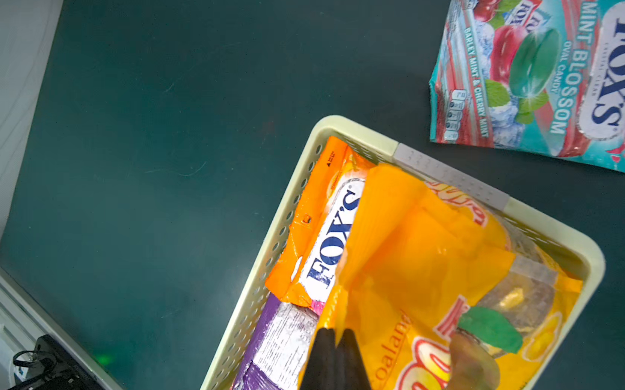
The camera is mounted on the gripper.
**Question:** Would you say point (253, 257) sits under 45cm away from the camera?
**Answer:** Yes

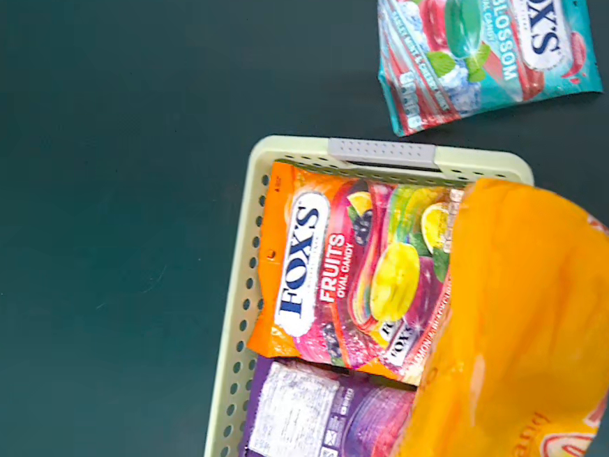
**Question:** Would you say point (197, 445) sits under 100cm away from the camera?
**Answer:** Yes

